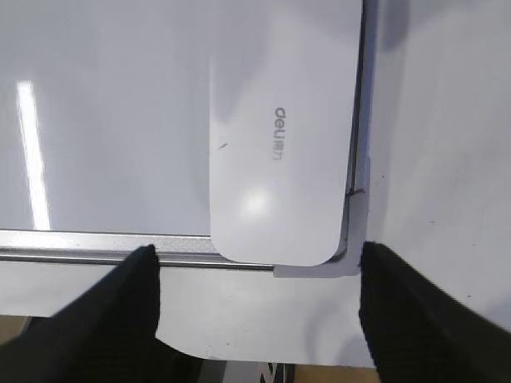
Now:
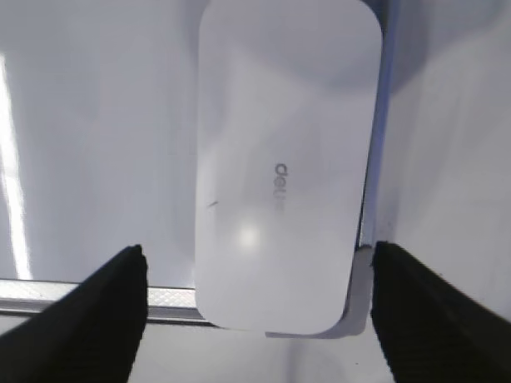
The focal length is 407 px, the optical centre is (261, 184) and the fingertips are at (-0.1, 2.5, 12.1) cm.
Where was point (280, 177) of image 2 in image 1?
[279, 119]
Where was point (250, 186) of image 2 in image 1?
[254, 129]
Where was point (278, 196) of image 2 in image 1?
[278, 137]
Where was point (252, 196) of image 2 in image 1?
[256, 139]
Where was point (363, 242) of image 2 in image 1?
[357, 188]
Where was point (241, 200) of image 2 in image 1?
[247, 144]
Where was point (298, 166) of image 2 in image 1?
[294, 112]
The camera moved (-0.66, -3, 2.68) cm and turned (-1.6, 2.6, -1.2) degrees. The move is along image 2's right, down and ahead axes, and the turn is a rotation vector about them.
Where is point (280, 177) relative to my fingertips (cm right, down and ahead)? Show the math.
In image 1: (279, 119)
Lens distortion: small
With the camera's turn undone = (279, 119) rotated by (1.6, -2.6, 1.2) degrees = (262, 108)
Parallax in y = 108 - 177 = -69 px
Pixels from centre = 108 - 184 = -76 px
Depth = (focal length · move down - pixels from centre · move ahead) / parallax = (407 · (-3) - (-76) · 2.68) / (-69) = (-1221 - (-203.68)) / (-69) = -1017.32 / (-69) = 14.7 cm
Right of the camera = (x - centre x) · depth / focal length = (280 - 261) · 14.7 / 407 = 0.7 cm
Down from the camera = (y - centre y) · depth / focal length = (177 - 184) · 14.7 / 407 = -0.3 cm
Offset = (right, down, depth) - fingertips = (0.7, -0.3, 14.7) - (-0.1, 2.5, 12.1) = (0.8, -2.8, 2.6) cm
Would the fingertips close on that exact spot? no
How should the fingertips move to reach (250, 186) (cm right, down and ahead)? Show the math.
In image 1: (254, 129)
Lens distortion: small
With the camera's turn undone = (254, 129) rotated by (1.6, -2.6, 1.2) degrees = (237, 117)
Parallax in y = 117 - 186 = -69 px
Pixels from centre = 117 - 184 = -67 px
Depth = (focal length · move down - pixels from centre · move ahead) / parallax = (407 · (-3) - (-67) · 2.68) / (-69) = (-1221 - (-179.56)) / (-69) = -1041.44 / (-69) = 15.1 cm
Right of the camera = (x - centre x) · depth / focal length = (250 - 261) · 15.1 / 407 = -0.4 cm
Down from the camera = (y - centre y) · depth / focal length = (186 - 184) · 15.1 / 407 = 0.1 cm
Offset = (right, down, depth) - fingertips = (-0.4, 0.1, 15.1) - (-0.1, 2.5, 12.1) = (-0.3, -2.4, 3.0) cm
Would the fingertips close on that exact spot? no
